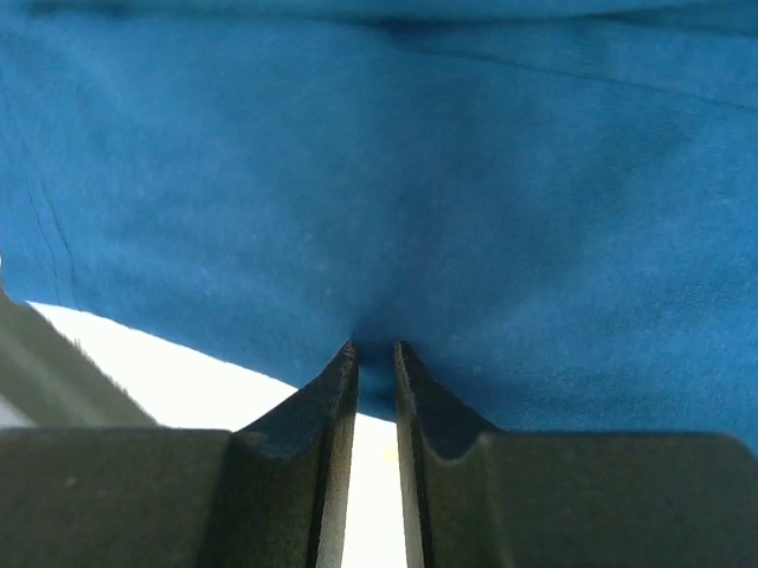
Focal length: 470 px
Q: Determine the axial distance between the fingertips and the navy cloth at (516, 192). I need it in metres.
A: Something like 0.014 m.
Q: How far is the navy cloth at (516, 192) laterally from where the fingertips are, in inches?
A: 1.4 in to the right, approximately.
